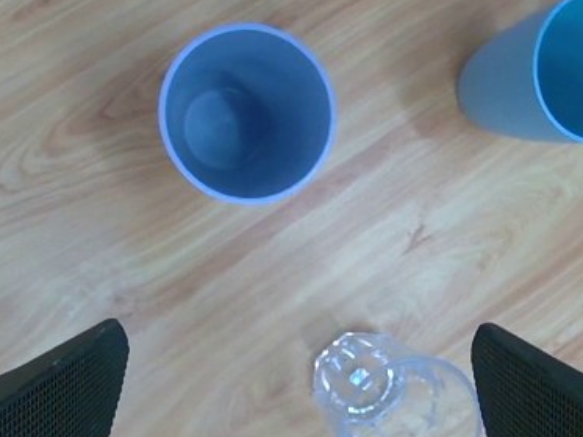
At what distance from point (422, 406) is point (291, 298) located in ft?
0.409

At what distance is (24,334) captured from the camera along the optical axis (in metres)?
0.358

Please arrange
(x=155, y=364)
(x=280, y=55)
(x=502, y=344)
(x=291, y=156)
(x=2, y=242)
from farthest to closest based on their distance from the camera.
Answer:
(x=155, y=364)
(x=2, y=242)
(x=291, y=156)
(x=280, y=55)
(x=502, y=344)

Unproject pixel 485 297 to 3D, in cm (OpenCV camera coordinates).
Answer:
(13.6, 5.5, 42.2)

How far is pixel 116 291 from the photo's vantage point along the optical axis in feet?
1.205

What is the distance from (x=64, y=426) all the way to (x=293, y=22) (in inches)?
12.32

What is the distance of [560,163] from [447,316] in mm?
134

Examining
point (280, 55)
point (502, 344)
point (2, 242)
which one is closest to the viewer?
point (502, 344)

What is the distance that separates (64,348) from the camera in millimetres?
119

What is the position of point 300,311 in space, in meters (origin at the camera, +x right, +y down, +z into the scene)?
(0.006, 0.060, 0.393)

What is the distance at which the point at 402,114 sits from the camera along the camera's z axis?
39.7 centimetres

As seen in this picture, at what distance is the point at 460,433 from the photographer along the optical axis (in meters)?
0.427

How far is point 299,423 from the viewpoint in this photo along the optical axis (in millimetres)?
400

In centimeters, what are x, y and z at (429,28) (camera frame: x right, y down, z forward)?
(8.9, -12.2, 39.6)

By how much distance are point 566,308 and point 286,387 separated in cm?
21.3

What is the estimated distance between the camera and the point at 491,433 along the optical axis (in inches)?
5.15

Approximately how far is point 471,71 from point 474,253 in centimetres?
12.2

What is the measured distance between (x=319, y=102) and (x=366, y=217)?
129mm

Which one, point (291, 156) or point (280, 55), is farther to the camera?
point (291, 156)

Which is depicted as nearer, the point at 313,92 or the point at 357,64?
the point at 313,92

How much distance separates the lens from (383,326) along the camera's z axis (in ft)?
1.336

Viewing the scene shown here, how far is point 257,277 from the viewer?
0.385 m

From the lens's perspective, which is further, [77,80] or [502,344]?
[77,80]
